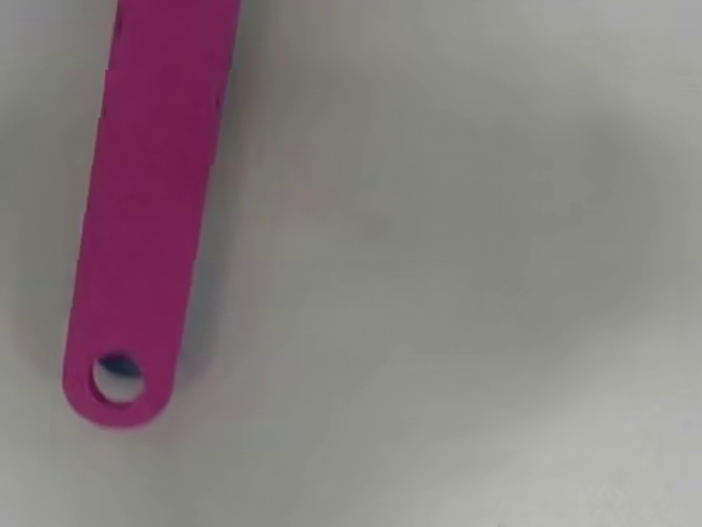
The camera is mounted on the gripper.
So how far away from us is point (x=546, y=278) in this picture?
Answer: Roughly 17.9 cm
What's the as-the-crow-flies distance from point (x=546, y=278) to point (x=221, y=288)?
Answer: Roughly 6.0 cm
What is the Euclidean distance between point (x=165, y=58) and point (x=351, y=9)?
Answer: Roughly 3.7 cm
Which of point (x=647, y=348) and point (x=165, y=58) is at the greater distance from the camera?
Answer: Point (x=647, y=348)
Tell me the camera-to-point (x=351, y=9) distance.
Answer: Roughly 17.4 cm
